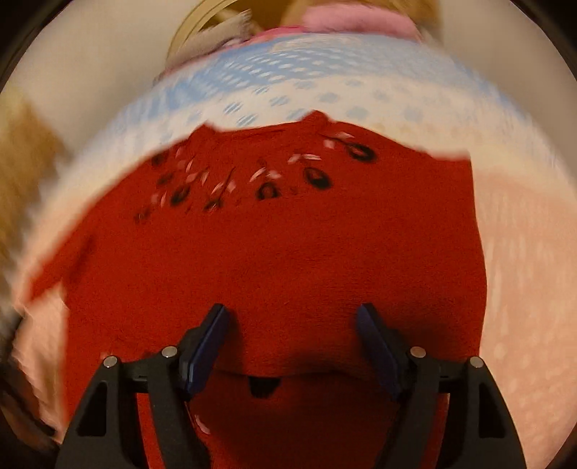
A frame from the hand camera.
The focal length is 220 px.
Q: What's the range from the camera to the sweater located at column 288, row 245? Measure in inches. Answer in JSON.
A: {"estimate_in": 5.3}
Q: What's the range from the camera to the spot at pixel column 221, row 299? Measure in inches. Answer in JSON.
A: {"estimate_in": 4.9}
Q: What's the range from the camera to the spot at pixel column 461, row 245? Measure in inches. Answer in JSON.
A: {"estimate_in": 4.9}
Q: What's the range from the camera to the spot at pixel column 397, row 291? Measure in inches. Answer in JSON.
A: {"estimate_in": 4.6}
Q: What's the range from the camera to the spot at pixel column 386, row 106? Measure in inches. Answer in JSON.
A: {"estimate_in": 8.9}
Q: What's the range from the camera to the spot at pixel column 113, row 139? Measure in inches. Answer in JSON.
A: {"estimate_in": 17.3}
